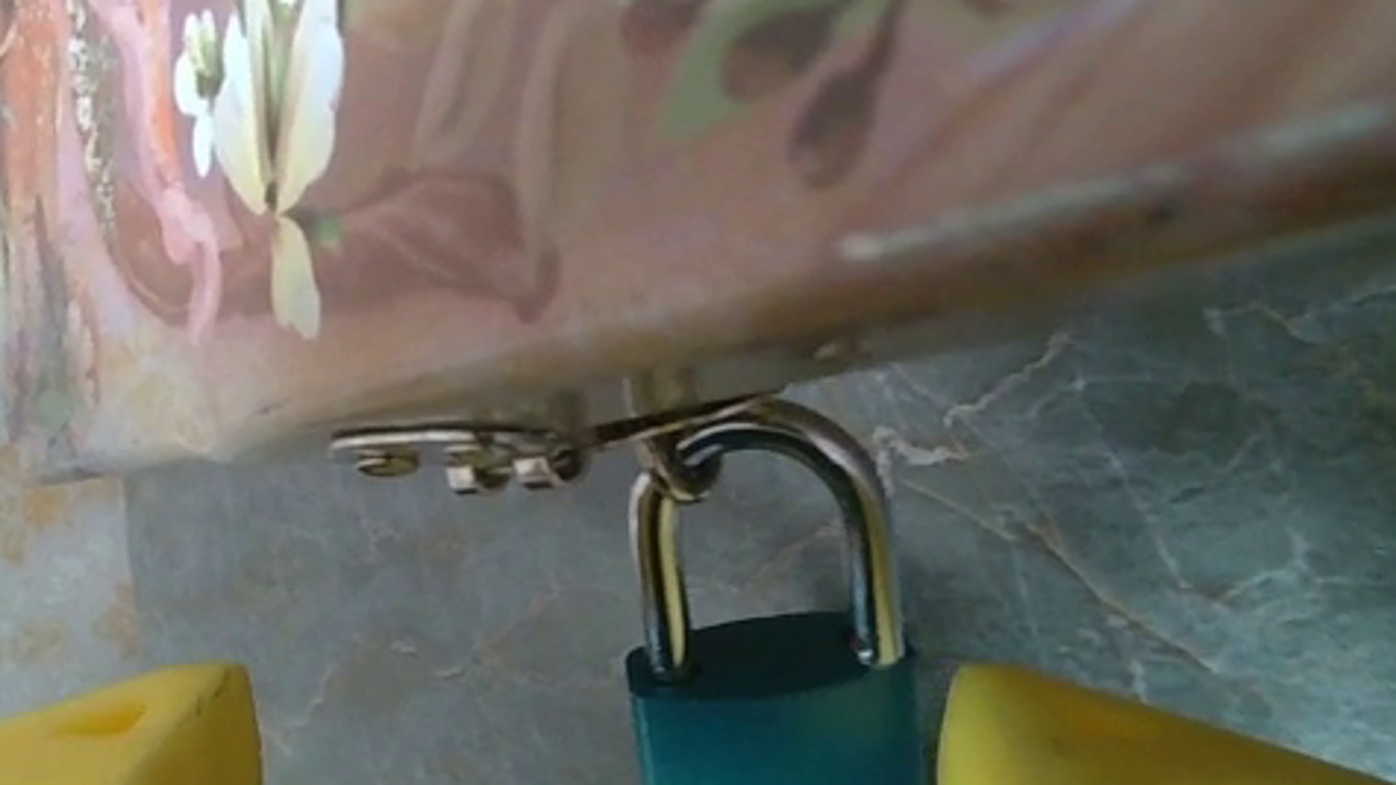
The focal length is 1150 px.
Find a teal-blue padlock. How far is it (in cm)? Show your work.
Pixel: (774, 721)
Edge pixels: (631, 685), (904, 644)
Size in the image = √((904 - 631)² + (685 - 644)²) = 276 px
Real size ≈ 2.4 cm
Distance from the camera = focal length × real size / size in the image = 1150 × 2.4 / 276 = 10.0 cm
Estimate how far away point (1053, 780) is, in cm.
7.1
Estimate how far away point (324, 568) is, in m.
0.312
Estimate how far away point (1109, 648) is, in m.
0.122
